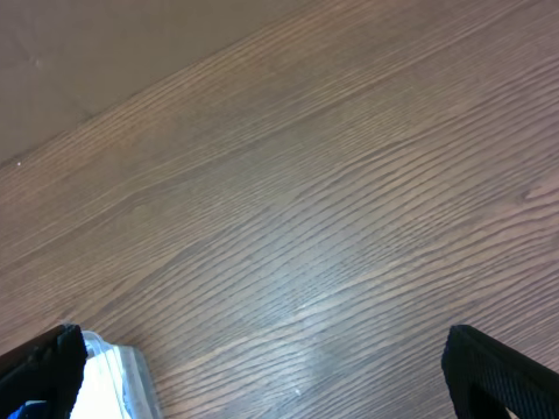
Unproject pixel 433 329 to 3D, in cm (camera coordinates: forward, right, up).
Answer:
(37.5, 15.0, -11.7)

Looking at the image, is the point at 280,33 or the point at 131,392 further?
the point at 280,33

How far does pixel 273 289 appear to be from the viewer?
0.411 meters

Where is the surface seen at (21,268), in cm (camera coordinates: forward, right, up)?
(46.6, -33.2, -7.6)

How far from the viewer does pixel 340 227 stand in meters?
0.423

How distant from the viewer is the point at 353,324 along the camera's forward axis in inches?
15.24

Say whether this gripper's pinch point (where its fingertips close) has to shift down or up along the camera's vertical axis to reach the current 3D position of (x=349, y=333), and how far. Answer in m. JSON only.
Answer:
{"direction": "down", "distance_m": 0.090}

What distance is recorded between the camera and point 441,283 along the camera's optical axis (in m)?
0.388

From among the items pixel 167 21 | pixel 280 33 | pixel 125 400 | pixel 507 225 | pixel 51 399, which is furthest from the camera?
pixel 280 33

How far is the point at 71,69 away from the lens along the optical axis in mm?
452

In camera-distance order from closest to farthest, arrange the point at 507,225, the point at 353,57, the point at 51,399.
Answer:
the point at 51,399
the point at 507,225
the point at 353,57

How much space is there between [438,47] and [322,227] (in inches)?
10.86

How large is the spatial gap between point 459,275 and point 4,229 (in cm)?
56.4

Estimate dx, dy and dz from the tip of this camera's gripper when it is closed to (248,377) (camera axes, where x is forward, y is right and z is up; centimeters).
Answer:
(29.0, -2.6, -13.7)

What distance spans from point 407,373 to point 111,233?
0.369 m

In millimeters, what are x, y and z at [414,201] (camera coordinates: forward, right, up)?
(420, 146, 8)

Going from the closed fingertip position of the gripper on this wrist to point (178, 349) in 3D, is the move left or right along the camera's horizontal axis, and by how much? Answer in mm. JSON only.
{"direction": "left", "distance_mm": 104}

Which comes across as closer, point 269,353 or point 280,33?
point 269,353

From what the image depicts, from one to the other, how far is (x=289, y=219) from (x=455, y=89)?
252 mm

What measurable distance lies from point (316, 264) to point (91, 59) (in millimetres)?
369

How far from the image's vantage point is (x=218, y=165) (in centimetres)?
47.3

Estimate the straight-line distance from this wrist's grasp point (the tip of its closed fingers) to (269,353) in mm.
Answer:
316

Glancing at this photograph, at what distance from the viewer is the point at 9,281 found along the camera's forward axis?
46.2cm

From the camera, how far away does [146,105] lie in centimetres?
52.2

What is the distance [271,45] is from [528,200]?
366 millimetres

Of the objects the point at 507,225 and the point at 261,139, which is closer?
the point at 507,225

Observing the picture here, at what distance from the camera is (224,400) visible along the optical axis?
38.0 cm
